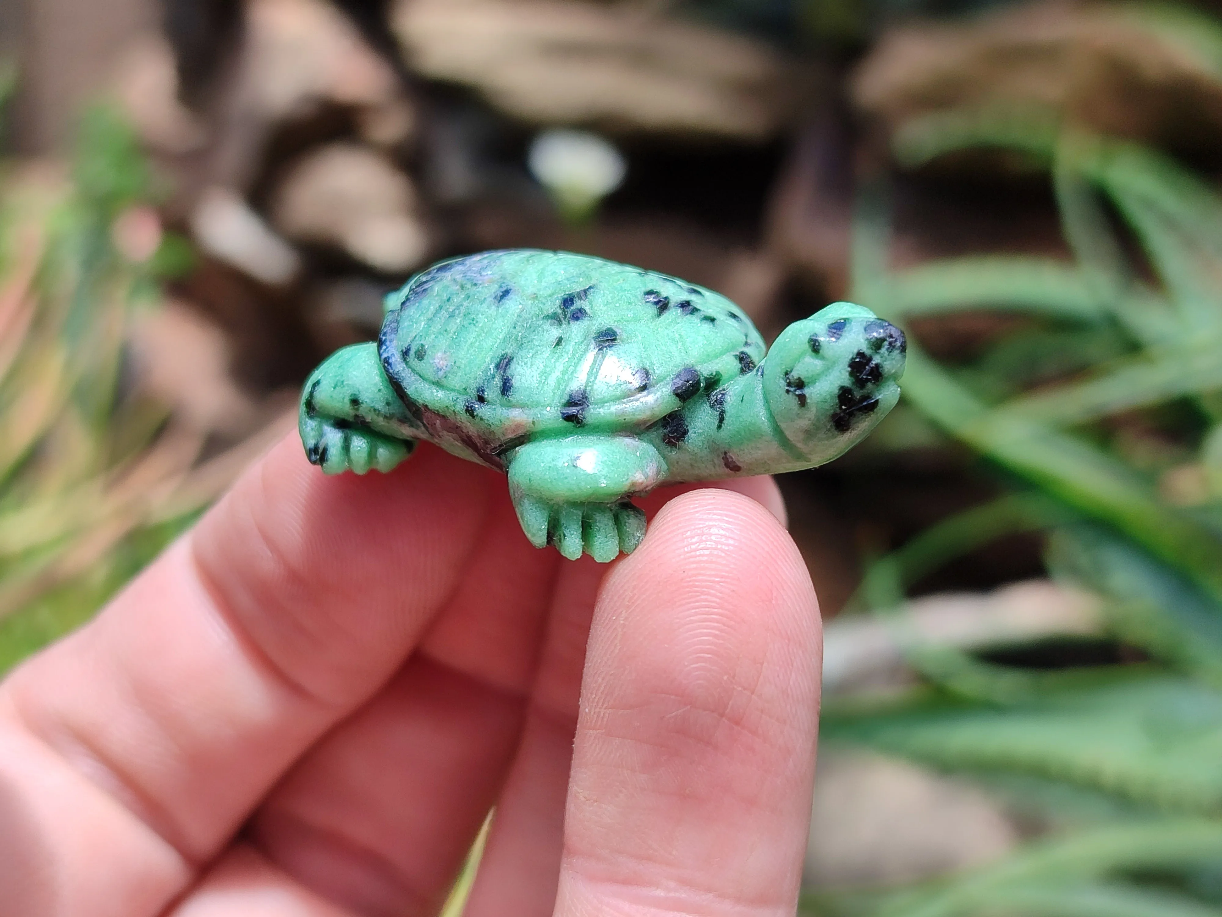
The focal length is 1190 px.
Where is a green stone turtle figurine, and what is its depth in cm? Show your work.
Pixel: (598, 387)
Edges: (309, 387), (896, 392)
Span in pixels = √((896 - 309)² + (392 - 387)²) = 587 px
Real span ≈ 5.0 cm
Depth = focal length × real span / span in pixels = 1190 × 5.0 / 587 = 10.1 cm
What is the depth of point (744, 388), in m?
0.100
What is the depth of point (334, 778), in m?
0.128
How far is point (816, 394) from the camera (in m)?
0.095
